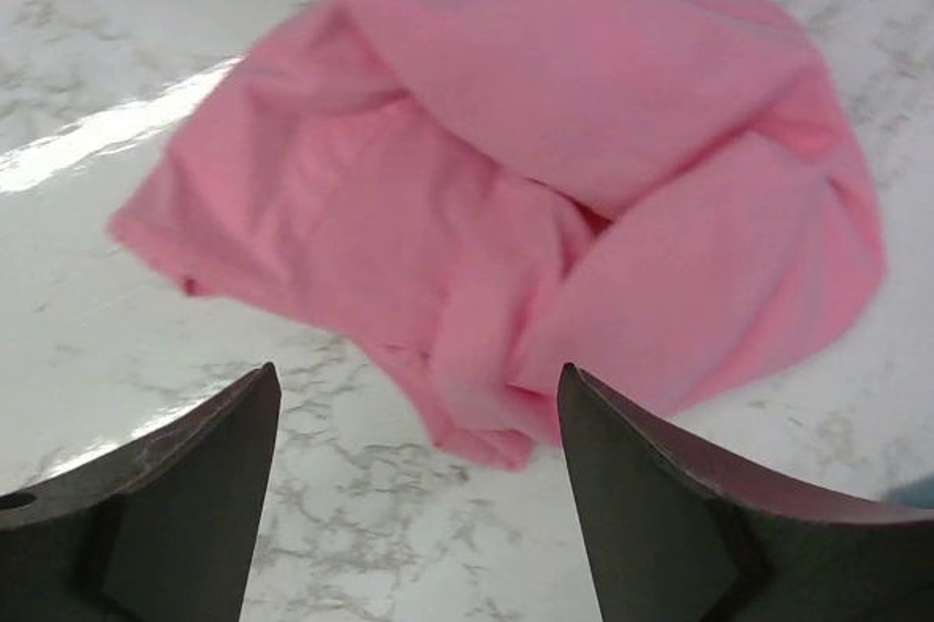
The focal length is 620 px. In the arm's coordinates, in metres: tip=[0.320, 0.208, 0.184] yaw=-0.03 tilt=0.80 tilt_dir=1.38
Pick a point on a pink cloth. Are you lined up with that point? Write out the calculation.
Pink cloth: at (542, 204)
Where the gripper would land if lowered vertically: (364, 316)
Offset right in the picture: about 0.081 m
Offset up in the picture: about 0.054 m
Picture right, in the arm's axes = (cos(yaw), sin(yaw)) = (cos(-0.03), sin(-0.03)) = (1.000, -0.030)
Picture up, in the arm's axes = (-sin(yaw), cos(yaw)) = (0.030, 1.000)
Move = offset right * picture right + offset up * picture up = 0.081 * (1.000, -0.030) + 0.054 * (0.030, 1.000) = (0.083, 0.052) m
New position = tip + move = (0.320, 0.208) + (0.083, 0.052) = (0.403, 0.260) m
Distance to move = sqrt(0.083^2 + 0.052^2) = 0.098 m
Lined up (within 0.02 m)? 0.098 >= 0.02, so no
